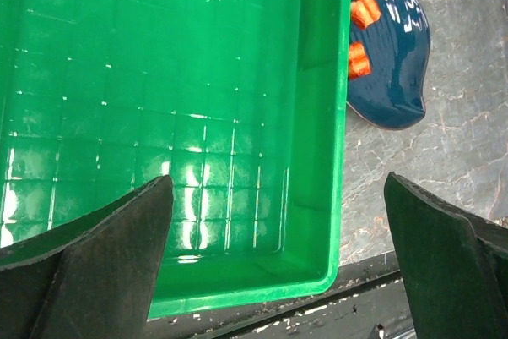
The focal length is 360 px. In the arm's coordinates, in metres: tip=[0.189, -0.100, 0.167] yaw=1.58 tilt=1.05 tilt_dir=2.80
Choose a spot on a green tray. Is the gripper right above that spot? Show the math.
Green tray: at (153, 57)
Where the gripper would land: (177, 174)
Offset right in the image: about -0.021 m
Offset up in the image: about 0.090 m
Image right, in the arm's axes = (cos(yaw), sin(yaw)) = (cos(1.58), sin(1.58)) = (-0.009, 1.000)
Image up, in the arm's axes = (-sin(yaw), cos(yaw)) = (-1.000, -0.009)
Move = offset right * image right + offset up * image up = -0.021 * (-0.009, 1.000) + 0.090 * (-1.000, -0.009) = (-0.090, -0.022) m
Goal = tip + move = (0.189, -0.100) + (-0.090, -0.022) = (0.099, -0.122) m
Distance to move = sqrt((-0.090)^2 + (-0.022)^2) = 0.093 m
Lined up (within 0.02 m)? 0.093 >= 0.02, so no
